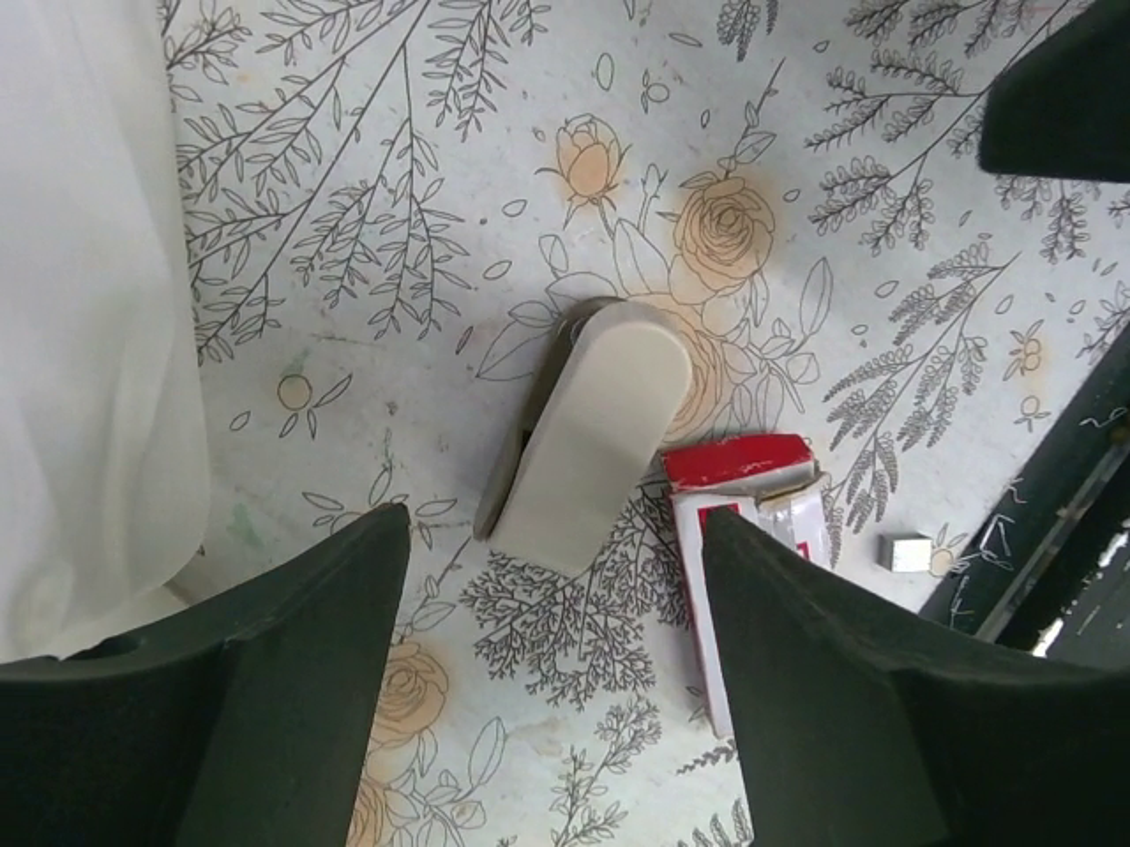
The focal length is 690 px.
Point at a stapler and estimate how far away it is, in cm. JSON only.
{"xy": [613, 380], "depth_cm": 12.9}
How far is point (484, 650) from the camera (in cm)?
18.1
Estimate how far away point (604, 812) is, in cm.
19.3
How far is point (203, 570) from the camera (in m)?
0.167
